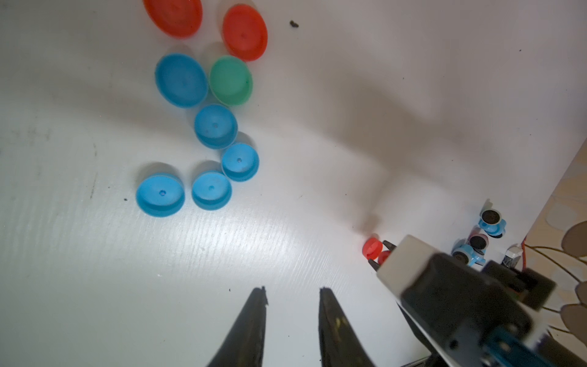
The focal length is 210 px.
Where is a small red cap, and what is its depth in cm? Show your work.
Position in the image: (243, 23)
Edges: (222, 32), (267, 32)
Apparent span = 267 − 222 = 45 px
Real span ≈ 2.6 cm
Distance = focal length × real span / apparent span = 210 × 2.6 / 45 = 12.1 cm
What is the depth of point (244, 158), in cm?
14.6
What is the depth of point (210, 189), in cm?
14.3
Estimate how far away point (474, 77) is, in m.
0.233
